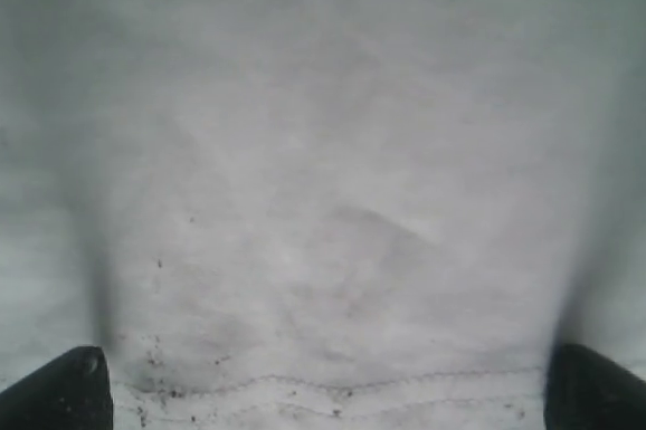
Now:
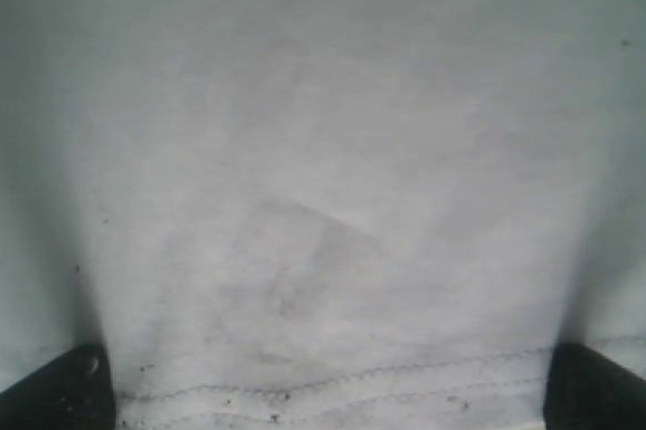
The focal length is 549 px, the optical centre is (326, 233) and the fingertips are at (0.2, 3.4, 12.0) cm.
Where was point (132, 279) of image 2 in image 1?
[212, 275]
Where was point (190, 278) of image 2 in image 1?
[265, 276]
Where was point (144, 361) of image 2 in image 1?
[219, 354]
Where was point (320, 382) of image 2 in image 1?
[381, 382]
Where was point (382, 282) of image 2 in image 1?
[444, 289]
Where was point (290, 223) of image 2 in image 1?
[359, 229]
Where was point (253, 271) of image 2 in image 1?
[323, 273]
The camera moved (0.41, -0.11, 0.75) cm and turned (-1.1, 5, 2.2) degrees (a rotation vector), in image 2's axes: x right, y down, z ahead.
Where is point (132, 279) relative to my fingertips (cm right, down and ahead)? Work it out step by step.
In image 1: (212, 275)
Lens distortion: small
Without the rotation = (212, 275) rotated by (1.1, -5, -2.2) degrees = (163, 271)
Shift in x = 163 - 132 = 31 px
Pixels from centre = 163 - 326 = -163 px
Depth = (focal length * move right - pixels from centre * move ahead) / shift = (549 * 0.41 - (-163) * 0.75) / 31 = (225.09 - (-122.25)) / 31 = 347.34 / 31 = 11.2 cm
Right of the camera = (x - centre x) * depth / focal length = (132 - 326) * 11.2 / 549 = -4.0 cm
Down from the camera = (y - centre y) * depth / focal length = (279 - 233) * 11.2 / 549 = 0.9 cm
From the fingertips = (right, down, depth) - fingertips = (-4.0, 0.9, 11.2) - (0.2, 3.4, 12.0) = (-4.2, -2.5, -0.8) cm
Is that point where the fingertips would close? no
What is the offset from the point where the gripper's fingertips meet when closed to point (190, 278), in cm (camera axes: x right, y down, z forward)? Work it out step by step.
In image 1: (265, 276)
Lens distortion: small
Without the rotation = (265, 276) rotated by (1.1, -5, -2.2) degrees = (218, 269)
Shift in x = 218 - 190 = 28 px
Pixels from centre = 218 - 326 = -108 px
Depth = (focal length * move right - pixels from centre * move ahead) / shift = (549 * 0.41 - (-108) * 0.75) / 28 = (225.09 - (-81)) / 28 = 306.09 / 28 = 10.9 cm
Right of the camera = (x - centre x) * depth / focal length = (190 - 326) * 10.9 / 549 = -2.7 cm
Down from the camera = (y - centre y) * depth / focal length = (278 - 233) * 10.9 / 549 = 0.9 cm
From the fingertips = (right, down, depth) - fingertips = (-2.7, 0.9, 10.9) - (0.2, 3.4, 12.0) = (-2.9, -2.5, -1.1) cm
Is that point where the fingertips would close? no
